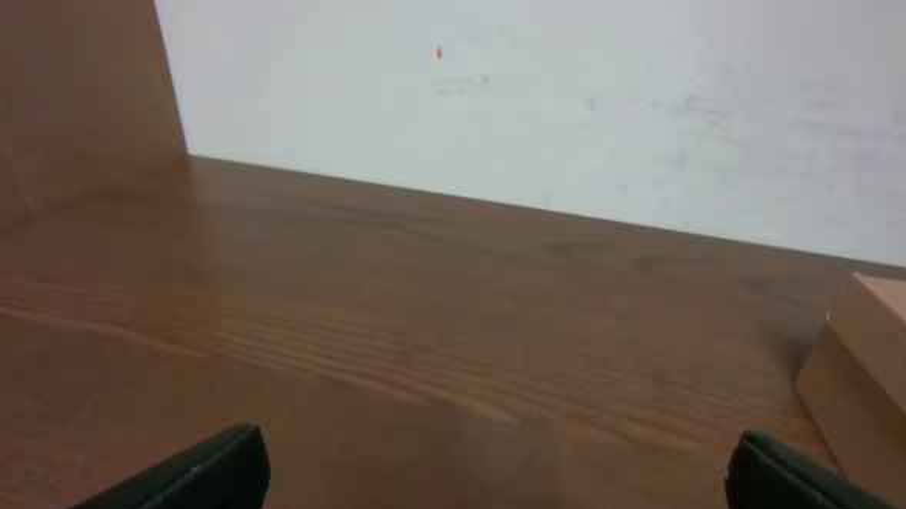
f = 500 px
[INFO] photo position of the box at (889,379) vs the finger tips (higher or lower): higher
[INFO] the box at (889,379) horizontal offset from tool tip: 8.8 inches to the right
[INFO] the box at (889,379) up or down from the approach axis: down
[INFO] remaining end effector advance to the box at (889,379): 6.1 inches
